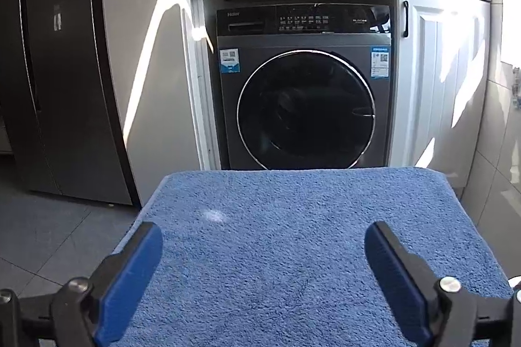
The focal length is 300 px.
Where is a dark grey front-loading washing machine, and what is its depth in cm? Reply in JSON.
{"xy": [302, 89], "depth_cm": 96.5}
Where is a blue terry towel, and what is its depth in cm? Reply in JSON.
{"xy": [293, 276], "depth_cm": 36.1}
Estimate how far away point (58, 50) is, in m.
1.011
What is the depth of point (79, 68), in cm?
103.0
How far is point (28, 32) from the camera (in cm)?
99.4
